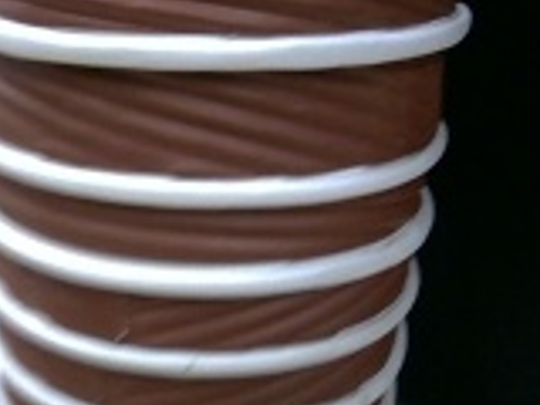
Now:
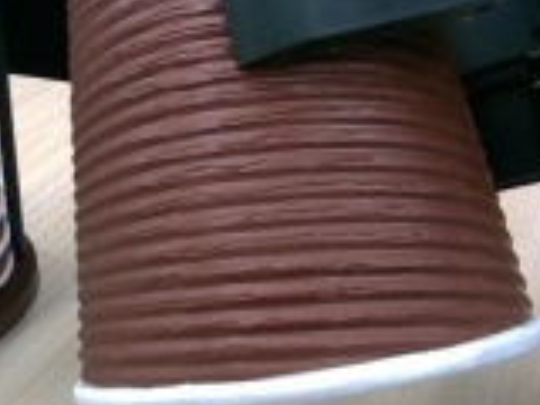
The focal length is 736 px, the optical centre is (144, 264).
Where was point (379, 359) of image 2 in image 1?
out of view
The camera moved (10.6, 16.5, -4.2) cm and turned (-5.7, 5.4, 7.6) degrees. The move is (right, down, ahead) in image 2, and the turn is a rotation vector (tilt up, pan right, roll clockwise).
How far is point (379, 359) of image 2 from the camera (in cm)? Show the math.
Same point in image 1: out of view, so can't triangulate
Estimated depth ≈ 9.6 cm
